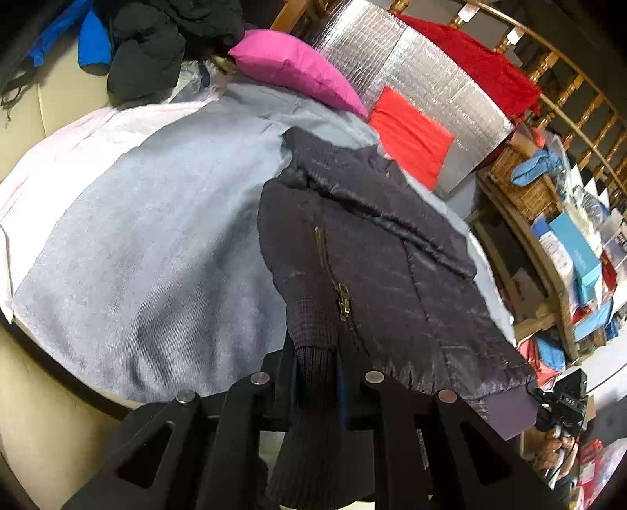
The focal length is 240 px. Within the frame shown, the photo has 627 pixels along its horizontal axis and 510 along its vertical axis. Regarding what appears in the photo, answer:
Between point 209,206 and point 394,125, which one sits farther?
point 394,125

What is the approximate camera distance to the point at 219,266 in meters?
0.22

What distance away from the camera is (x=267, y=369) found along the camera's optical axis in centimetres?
8.5

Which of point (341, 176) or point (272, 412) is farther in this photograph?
point (341, 176)

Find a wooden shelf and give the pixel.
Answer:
(545, 255)

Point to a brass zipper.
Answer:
[342, 300]

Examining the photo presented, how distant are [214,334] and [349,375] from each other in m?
0.14

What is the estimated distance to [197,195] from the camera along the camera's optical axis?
253 mm

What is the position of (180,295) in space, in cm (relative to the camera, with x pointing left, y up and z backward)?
(11.3, -2.2, -18.4)

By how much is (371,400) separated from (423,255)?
1.196 ft

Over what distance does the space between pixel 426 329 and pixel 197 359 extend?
0.26 meters

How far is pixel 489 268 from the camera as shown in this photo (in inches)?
29.14

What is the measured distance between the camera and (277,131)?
461 millimetres

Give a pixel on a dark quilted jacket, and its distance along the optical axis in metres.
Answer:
[384, 275], 0.297 metres

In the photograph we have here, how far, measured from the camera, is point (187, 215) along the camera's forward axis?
23.1 cm

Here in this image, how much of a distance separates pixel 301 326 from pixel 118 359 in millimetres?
147

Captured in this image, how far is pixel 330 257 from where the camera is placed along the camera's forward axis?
0.27 metres

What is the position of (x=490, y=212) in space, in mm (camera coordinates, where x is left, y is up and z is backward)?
(-1010, 323, -1067)

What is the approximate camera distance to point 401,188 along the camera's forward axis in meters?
0.43

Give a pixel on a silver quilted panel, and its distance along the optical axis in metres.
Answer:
(396, 75), 0.723 metres

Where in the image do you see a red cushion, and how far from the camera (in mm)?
(410, 133), 817 mm

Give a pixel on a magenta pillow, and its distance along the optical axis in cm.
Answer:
[298,67], 38.7 cm

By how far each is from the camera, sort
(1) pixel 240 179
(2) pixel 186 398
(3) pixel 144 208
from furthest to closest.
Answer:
(1) pixel 240 179
(3) pixel 144 208
(2) pixel 186 398
